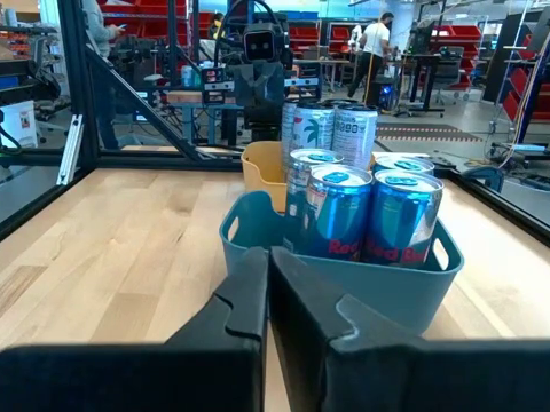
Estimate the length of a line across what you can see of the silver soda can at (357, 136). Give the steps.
Actual span: about 5.7 cm
Edges: (333, 133), (374, 138)
Apparent span = sqrt((374 - 333)^2 + (138 - 133)^2) = 41 px
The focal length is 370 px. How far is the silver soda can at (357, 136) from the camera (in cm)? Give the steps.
Distance = focal length * actual span / apparent span = 370 * 5.7 / 41 = 51.4 cm
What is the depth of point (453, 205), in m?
0.61
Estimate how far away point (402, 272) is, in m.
0.27
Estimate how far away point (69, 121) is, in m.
0.81
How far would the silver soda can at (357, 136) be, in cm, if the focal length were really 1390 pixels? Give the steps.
Distance = focal length * actual span / apparent span = 1390 * 5.7 / 41 = 193.2 cm
